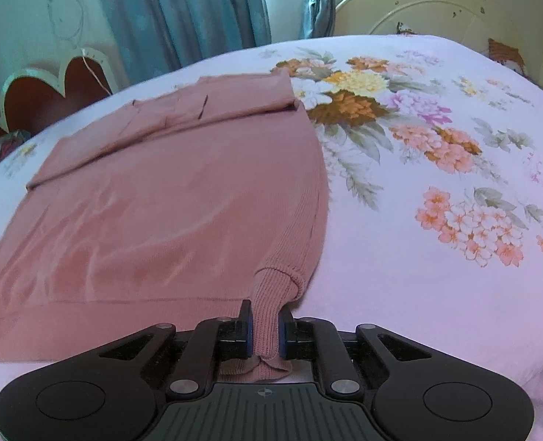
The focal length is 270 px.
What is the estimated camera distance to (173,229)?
0.707ft

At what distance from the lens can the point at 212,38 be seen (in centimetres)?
120.4

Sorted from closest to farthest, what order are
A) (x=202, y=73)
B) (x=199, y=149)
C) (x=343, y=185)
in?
(x=343, y=185), (x=199, y=149), (x=202, y=73)

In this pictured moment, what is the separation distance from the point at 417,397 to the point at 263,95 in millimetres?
404

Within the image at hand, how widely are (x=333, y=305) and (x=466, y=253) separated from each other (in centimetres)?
11.4

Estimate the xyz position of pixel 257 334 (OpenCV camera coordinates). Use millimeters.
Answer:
(-6, 54, 121)

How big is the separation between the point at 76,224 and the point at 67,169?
18.2 centimetres

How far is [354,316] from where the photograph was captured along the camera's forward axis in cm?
15.2

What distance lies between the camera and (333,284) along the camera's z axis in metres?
0.17

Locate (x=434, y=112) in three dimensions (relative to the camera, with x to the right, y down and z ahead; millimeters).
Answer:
(231, -158, 317)

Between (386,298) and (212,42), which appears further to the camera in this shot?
(212,42)

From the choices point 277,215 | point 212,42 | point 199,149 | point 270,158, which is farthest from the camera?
point 212,42

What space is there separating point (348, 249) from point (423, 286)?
2.37 inches

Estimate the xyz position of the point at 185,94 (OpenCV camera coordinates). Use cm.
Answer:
(-15.6, -23.4, 45.0)

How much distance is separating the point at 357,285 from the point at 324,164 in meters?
0.13

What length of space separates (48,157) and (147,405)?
1.993ft

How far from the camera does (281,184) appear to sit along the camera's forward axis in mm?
237

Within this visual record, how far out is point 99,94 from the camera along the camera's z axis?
4.286 feet

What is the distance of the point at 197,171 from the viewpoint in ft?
0.89

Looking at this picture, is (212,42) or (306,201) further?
(212,42)

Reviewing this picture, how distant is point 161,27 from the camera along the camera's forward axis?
110.2 centimetres

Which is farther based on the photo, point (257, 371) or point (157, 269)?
point (157, 269)

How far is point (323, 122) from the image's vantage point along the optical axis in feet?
1.05
